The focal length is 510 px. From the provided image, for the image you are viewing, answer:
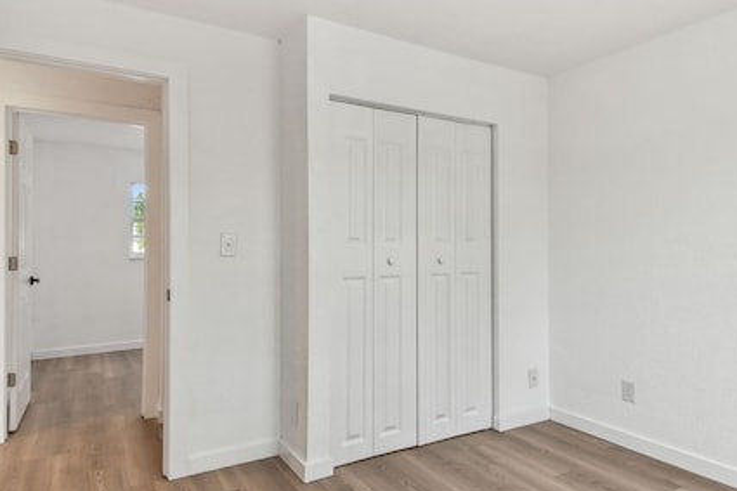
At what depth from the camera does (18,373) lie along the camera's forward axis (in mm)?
3485

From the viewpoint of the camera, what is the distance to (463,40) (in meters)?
2.89

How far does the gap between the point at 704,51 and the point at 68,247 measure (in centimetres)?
600

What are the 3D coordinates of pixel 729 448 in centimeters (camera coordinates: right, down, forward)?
(180, 101, 251)

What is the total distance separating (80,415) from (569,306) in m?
3.46

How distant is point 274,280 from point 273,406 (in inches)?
27.7

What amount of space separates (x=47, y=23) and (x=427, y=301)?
7.76 ft

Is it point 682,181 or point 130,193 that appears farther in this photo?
point 130,193

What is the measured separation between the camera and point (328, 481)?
2618 millimetres

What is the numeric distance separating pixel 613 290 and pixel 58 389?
4.36 m

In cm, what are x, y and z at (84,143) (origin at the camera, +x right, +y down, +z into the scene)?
(-309, -113, 567)

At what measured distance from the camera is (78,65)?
242 cm

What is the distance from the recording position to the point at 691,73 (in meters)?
2.64

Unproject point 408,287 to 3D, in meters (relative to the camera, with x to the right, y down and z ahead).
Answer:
(0.24, 0.24, 3.02)

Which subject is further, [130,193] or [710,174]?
[130,193]

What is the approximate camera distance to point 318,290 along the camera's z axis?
2.63 metres

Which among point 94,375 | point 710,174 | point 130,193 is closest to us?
point 710,174

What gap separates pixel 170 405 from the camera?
2633mm

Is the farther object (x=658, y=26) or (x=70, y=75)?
(x=70, y=75)

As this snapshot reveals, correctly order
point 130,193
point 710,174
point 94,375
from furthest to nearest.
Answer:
point 130,193, point 94,375, point 710,174

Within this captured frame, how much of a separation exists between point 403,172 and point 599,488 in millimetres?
1932

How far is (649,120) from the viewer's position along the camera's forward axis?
9.40 feet

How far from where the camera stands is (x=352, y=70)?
274 centimetres
